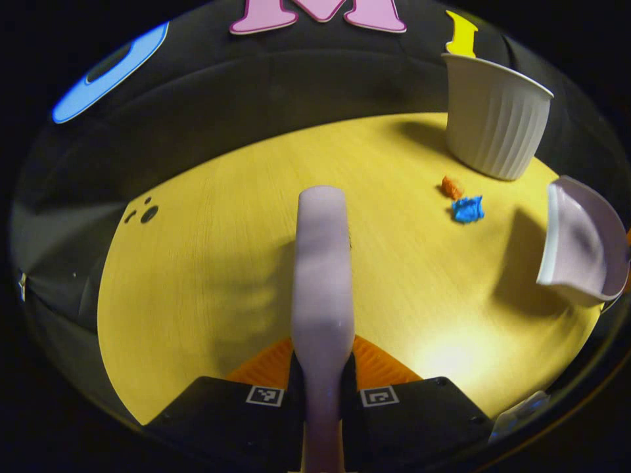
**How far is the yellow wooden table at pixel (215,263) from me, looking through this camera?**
Approximately 23.3 cm

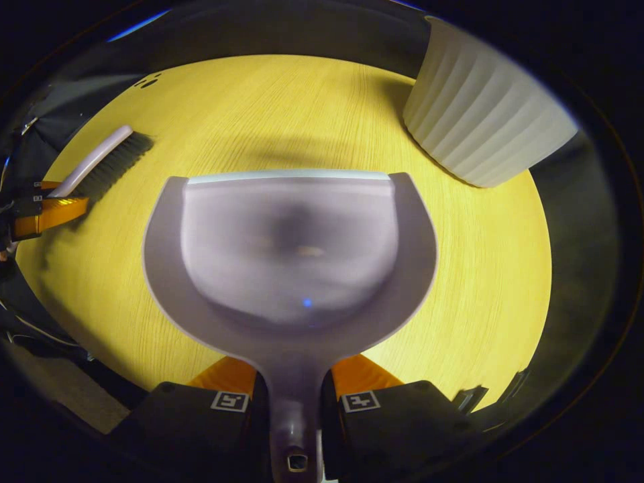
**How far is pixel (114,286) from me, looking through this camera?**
Approximately 15.7 cm

